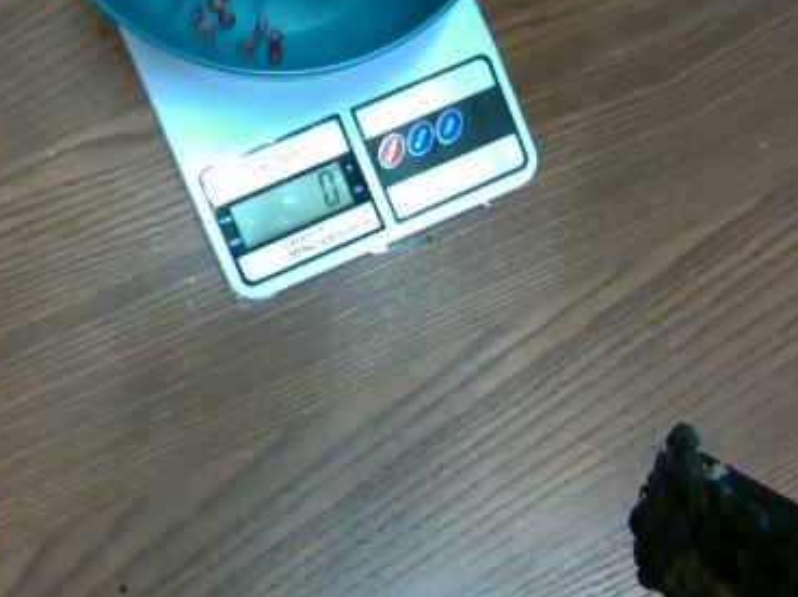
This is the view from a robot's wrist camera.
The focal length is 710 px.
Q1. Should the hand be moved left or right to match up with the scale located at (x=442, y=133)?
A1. Right.

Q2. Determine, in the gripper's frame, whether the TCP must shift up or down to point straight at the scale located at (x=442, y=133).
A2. Down.

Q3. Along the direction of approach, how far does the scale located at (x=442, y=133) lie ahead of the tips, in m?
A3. 0.23 m.

